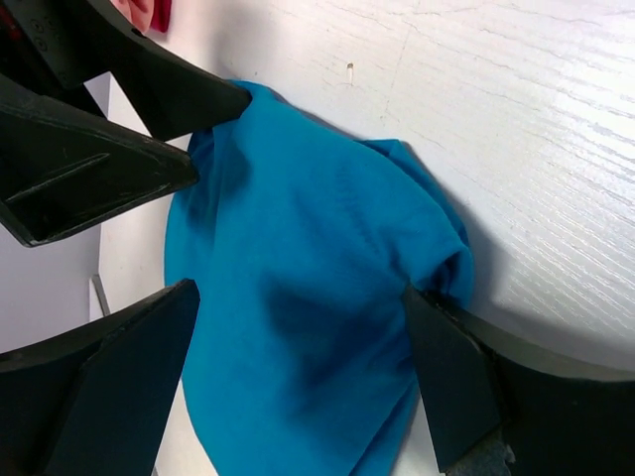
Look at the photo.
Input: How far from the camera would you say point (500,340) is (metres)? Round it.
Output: 0.09 m
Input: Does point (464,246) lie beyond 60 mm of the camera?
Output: Yes
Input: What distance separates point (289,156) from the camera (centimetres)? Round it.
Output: 18 cm
